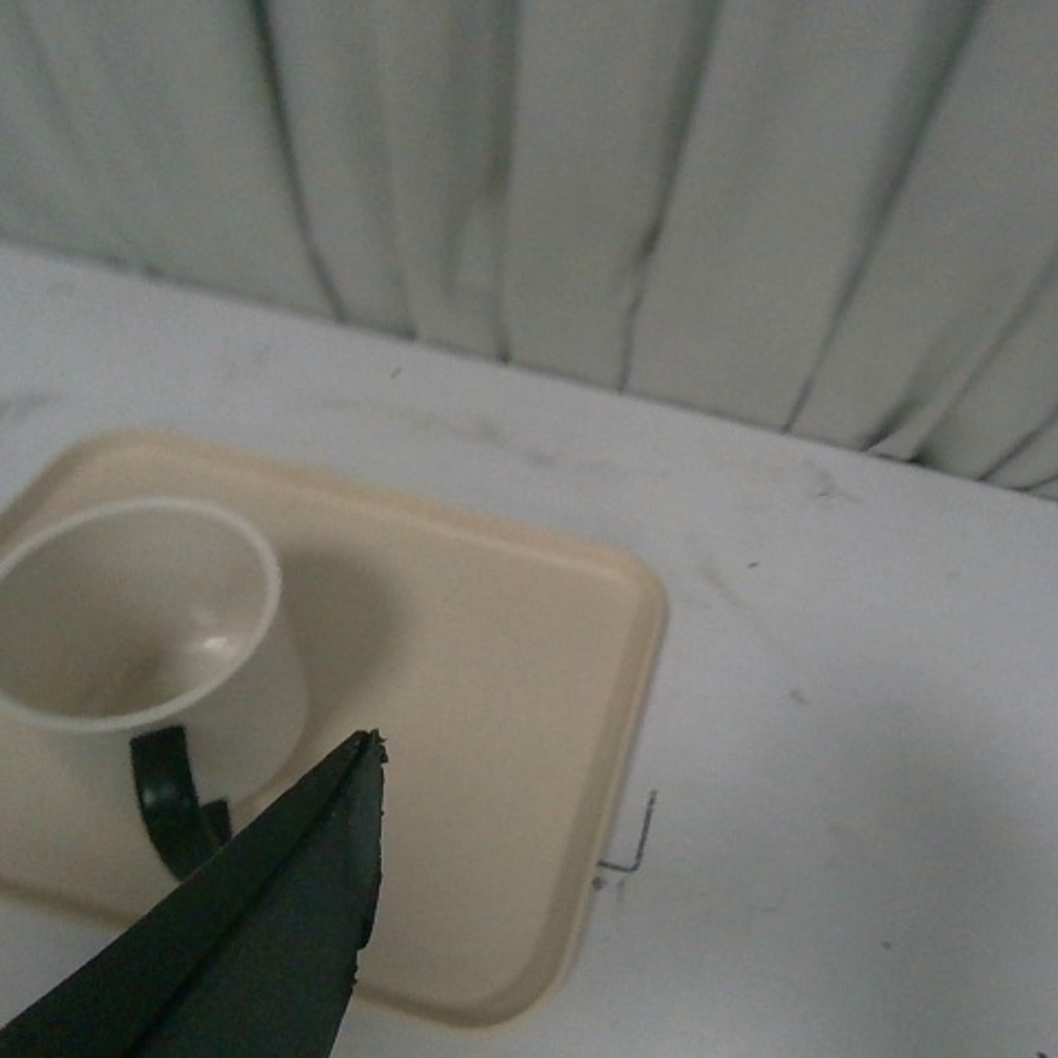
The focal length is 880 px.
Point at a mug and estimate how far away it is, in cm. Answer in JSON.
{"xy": [128, 633], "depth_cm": 35.2}
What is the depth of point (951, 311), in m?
0.403
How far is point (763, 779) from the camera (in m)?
0.385
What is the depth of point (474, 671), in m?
0.400
